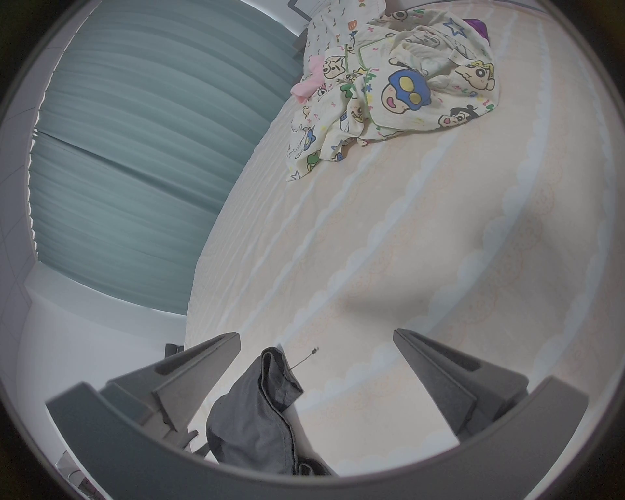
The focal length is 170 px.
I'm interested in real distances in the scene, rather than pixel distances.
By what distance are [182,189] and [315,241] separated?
1.53 m

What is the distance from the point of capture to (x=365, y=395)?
0.10 metres

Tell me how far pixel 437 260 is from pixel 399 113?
5.29 inches

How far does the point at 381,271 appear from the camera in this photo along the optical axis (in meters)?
0.13

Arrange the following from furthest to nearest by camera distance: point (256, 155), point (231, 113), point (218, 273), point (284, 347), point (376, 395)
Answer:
point (231, 113), point (256, 155), point (218, 273), point (284, 347), point (376, 395)

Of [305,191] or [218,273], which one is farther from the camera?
[218,273]

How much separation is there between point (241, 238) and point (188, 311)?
3.132ft

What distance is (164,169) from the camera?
999 mm

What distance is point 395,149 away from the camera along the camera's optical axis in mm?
155

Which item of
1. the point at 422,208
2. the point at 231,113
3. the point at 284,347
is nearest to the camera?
the point at 422,208

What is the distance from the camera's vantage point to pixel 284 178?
1.162 feet

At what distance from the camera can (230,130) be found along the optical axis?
1054 mm

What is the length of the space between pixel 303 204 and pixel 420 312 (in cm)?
21.1

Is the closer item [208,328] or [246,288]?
[246,288]

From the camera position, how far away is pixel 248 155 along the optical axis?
122.1cm

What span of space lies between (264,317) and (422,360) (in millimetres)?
221

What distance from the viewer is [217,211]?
54.69 inches

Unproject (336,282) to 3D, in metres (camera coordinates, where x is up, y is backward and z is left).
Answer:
(-0.031, -0.163, -0.024)

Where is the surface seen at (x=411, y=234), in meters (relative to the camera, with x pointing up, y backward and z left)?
(0.013, -0.122, -0.079)

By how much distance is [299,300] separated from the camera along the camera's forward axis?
7.63 inches

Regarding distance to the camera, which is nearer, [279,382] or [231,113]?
[279,382]

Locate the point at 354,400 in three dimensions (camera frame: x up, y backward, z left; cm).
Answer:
(-12.1, -10.7, -3.4)

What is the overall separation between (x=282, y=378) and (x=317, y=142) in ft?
0.98
